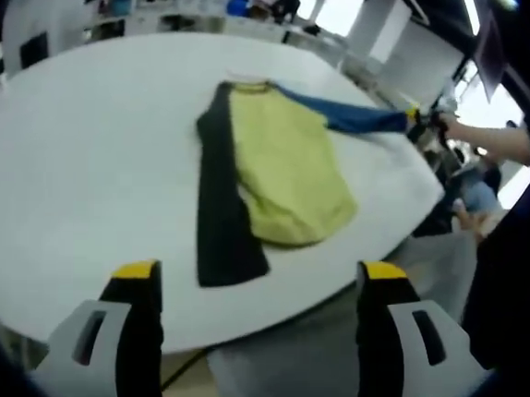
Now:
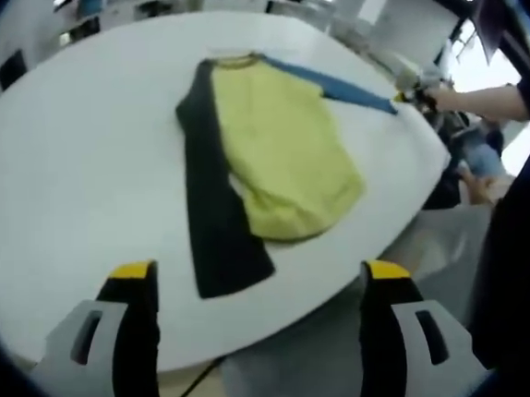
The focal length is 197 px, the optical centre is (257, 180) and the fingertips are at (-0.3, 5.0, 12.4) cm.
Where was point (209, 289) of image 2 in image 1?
[209, 279]
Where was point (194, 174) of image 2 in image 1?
[207, 179]
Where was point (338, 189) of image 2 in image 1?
[332, 208]
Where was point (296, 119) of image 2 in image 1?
[301, 144]
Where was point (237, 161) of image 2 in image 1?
[246, 173]
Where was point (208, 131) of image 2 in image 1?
[223, 145]
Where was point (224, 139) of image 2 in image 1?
[236, 154]
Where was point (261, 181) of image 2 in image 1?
[265, 191]
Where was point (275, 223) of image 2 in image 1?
[274, 227]
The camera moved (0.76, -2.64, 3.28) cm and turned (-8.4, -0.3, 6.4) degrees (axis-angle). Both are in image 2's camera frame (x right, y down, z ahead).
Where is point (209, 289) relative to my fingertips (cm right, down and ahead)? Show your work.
In image 1: (209, 279)
Lens distortion: noticeable, but triangulation still works here
Without the rotation = (209, 279) rotated by (8.4, 0.3, -6.4) degrees = (222, 249)
Parallax in y = 249 - 289 = -40 px
Pixels from centre = 249 - 180 = 69 px
Depth = (focal length · move down - pixels from centre · move ahead) / parallax = (197 · (-2.64) - 69 · 3.28) / (-40) = (-520.08 - 226.32) / (-40) = -746.4 / (-40) = 18.7 cm
Right of the camera ≈ -5.2 cm
Down from the camera ≈ 11.8 cm
From the fingertips = (right, down, depth) - fingertips = (-5.2, 11.8, 18.7) - (-0.3, 5.0, 12.4) = (-4.9, 6.8, 6.3) cm
Between the fingers? no
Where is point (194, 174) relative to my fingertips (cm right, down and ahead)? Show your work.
In image 1: (207, 179)
Lens distortion: small
Without the rotation = (207, 179) rotated by (8.4, 0.3, -6.4) degrees = (206, 156)
Parallax in y = 156 - 174 = -18 px
Pixels from centre = 156 - 180 = -24 px
Depth = (focal length · move down - pixels from centre · move ahead) / parallax = (197 · (-2.64) - (-24) · 3.28) / (-18) = (-520.08 - (-78.72)) / (-18) = -441.36 / (-18) = 24.5 cm
Right of the camera ≈ -8.1 cm
Down from the camera ≈ -0.9 cm
From the fingertips = (right, down, depth) - fingertips = (-8.1, -0.9, 24.5) - (-0.3, 5.0, 12.4) = (-7.8, -5.9, 12.1) cm
Between the fingers? no
